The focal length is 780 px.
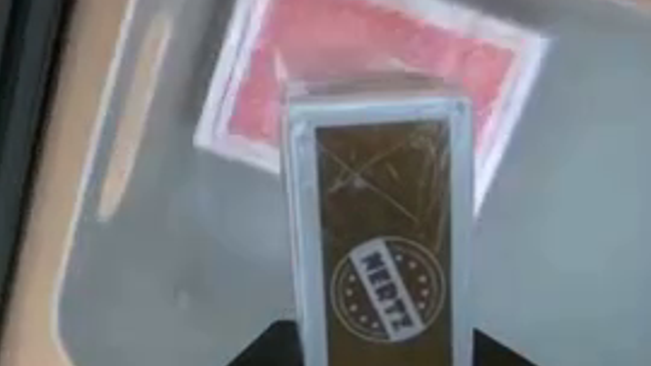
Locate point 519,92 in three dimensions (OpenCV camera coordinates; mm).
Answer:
(58, -27, 239)

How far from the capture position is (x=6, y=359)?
0.919 ft

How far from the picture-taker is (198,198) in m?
0.251

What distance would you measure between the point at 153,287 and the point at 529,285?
0.412 ft

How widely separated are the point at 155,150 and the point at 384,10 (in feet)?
0.266

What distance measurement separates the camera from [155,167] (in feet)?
0.800

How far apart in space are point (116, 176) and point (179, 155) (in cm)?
2.1

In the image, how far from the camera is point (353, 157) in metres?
0.078

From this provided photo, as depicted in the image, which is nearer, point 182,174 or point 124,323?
point 124,323

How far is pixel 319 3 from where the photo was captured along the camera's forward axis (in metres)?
0.225

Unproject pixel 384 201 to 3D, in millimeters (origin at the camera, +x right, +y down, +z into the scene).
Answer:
(6, 2, 79)

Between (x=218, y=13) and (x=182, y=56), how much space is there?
0.017 meters

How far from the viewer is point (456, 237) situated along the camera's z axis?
0.265ft

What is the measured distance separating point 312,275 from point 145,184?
0.574 feet

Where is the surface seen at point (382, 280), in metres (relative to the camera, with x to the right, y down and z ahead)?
(0.006, 0.010, 0.081)

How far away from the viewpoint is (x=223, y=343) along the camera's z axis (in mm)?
243

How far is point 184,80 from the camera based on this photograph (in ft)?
0.762

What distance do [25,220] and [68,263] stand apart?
0.192ft

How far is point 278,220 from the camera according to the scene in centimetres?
25.7
